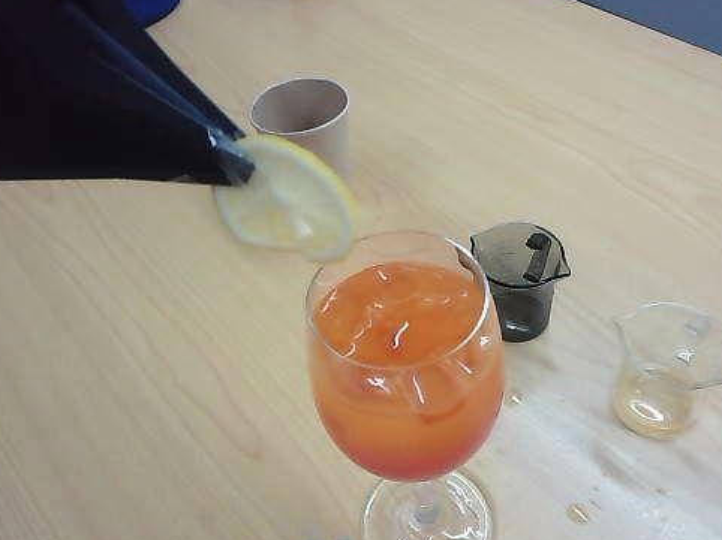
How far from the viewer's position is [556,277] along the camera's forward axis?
0.41 m

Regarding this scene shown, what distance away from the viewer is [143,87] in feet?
0.67

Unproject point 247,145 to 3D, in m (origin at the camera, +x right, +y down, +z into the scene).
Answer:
(-0.035, -0.039, 0.216)

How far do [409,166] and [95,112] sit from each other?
0.42 m

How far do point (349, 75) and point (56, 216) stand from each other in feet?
1.03

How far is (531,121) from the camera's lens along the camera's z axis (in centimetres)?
62.5

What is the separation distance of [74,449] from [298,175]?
0.32 meters

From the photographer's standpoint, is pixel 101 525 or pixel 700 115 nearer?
pixel 101 525

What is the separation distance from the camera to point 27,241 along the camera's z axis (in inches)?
23.41

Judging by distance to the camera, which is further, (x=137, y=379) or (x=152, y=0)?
(x=152, y=0)

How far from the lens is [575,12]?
0.75 metres

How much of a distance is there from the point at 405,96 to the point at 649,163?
241mm

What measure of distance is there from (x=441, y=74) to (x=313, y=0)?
0.23 metres

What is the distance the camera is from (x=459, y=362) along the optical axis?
229mm

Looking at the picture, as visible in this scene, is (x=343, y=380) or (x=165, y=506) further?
(x=165, y=506)

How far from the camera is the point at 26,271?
568 millimetres

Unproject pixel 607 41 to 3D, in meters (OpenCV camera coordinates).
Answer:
(0.254, -0.236, 0.702)

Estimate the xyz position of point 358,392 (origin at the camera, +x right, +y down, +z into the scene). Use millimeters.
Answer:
(-1, 42, 232)

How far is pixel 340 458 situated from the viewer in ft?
1.36

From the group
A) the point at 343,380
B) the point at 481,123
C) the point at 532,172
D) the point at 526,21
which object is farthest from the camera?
the point at 526,21

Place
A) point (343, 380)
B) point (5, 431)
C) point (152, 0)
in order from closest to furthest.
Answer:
point (343, 380) < point (5, 431) < point (152, 0)

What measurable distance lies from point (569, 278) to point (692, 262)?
0.295ft

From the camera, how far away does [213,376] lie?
47.2cm
